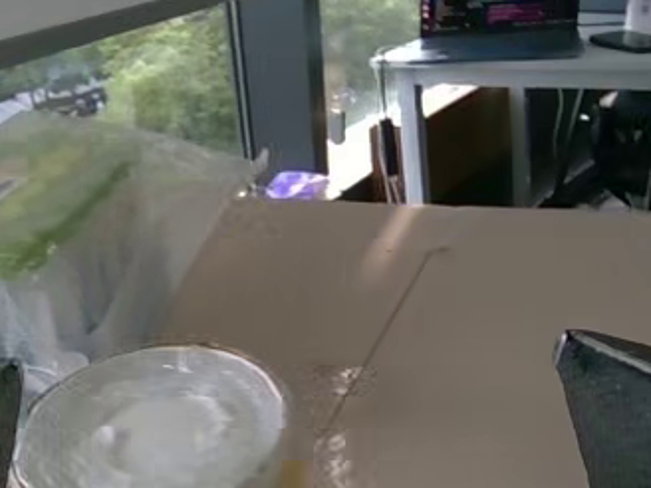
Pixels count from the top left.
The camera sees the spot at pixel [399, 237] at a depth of 642 mm.
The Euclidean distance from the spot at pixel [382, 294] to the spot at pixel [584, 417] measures 452 mm.
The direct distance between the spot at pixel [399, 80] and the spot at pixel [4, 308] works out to 1243 mm.
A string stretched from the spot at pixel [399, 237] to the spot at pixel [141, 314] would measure 225 mm.
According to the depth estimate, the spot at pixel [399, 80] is 1532 mm from the camera.
